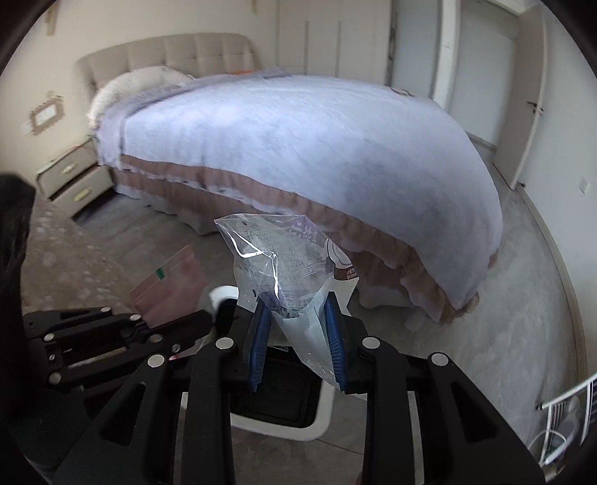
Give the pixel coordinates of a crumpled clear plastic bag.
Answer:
(280, 257)

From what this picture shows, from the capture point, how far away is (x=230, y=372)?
64 millimetres

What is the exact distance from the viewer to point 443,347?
0.527 metres

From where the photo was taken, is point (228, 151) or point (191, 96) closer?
point (228, 151)

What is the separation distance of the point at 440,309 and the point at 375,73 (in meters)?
2.775

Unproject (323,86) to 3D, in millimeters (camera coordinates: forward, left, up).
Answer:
(853, -115, 721)

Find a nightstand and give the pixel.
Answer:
(71, 179)

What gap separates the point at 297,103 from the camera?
47.4 cm

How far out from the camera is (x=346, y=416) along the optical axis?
40.7cm

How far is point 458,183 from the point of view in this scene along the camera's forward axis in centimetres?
31.5

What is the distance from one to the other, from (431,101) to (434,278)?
56.67 inches

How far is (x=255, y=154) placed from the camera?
47.7 centimetres

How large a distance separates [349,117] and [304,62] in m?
2.810

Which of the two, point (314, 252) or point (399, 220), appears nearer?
point (314, 252)

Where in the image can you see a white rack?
(567, 414)

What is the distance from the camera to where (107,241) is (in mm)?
815

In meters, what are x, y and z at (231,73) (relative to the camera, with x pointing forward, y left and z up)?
(1.737, 0.655, 1.708)

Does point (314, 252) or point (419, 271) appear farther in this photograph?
point (419, 271)

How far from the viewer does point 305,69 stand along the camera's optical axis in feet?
7.641

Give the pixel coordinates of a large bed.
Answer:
[299,123]

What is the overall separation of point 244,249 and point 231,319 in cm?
28.3

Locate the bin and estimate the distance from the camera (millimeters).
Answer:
(317, 425), 209 millimeters
